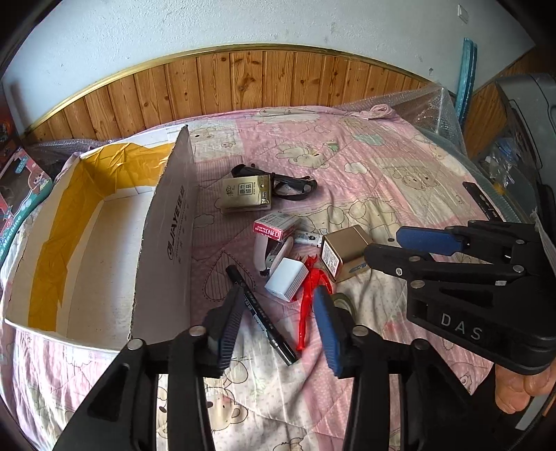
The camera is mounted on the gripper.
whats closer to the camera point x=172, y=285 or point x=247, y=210 point x=172, y=285
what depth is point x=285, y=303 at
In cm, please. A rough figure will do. 24
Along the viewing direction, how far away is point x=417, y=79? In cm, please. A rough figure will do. 55
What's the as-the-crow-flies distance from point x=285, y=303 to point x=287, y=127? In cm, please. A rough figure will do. 46
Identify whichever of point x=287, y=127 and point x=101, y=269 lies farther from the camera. point x=287, y=127
